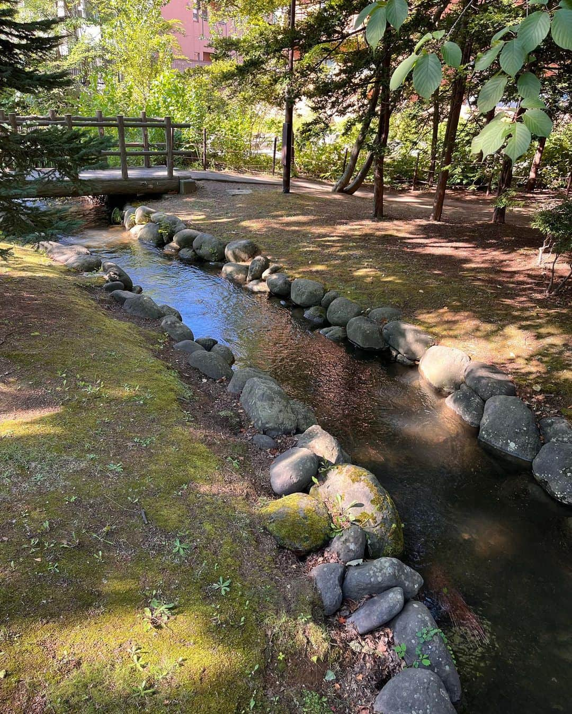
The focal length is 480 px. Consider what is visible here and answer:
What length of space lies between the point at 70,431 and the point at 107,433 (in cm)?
25

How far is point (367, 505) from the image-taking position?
11.2ft

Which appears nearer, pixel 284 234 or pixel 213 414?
pixel 213 414

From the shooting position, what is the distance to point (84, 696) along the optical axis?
1919 mm

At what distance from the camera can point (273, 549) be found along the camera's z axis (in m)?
3.02

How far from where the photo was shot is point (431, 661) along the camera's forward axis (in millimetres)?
2605

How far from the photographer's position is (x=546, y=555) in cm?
370

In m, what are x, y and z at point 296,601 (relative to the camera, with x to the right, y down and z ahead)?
(0.06, 1.38, 2.70)

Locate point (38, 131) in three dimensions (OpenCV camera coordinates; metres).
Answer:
(-2.16, -1.96, 4.16)

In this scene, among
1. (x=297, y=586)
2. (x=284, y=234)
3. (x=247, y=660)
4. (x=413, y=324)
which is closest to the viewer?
(x=247, y=660)

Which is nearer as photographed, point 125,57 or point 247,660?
point 247,660

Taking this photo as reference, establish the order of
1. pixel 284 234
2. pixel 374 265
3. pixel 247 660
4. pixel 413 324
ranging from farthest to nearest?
pixel 284 234 → pixel 374 265 → pixel 413 324 → pixel 247 660

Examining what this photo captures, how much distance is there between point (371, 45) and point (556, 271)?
8.15 meters

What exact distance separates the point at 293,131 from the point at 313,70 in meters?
8.39

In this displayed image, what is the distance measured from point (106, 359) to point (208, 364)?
1.05 m

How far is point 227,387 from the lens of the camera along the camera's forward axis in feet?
15.9

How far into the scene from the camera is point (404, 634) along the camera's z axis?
8.86 ft

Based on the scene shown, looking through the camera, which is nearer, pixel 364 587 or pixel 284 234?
pixel 364 587

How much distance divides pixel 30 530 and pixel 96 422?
113cm

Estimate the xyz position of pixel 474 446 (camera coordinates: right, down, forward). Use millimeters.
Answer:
(1938, 919, 4918)

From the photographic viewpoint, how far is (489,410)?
16.5ft

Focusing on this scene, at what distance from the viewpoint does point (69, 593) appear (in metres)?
2.27

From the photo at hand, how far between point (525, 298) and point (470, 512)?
164 inches
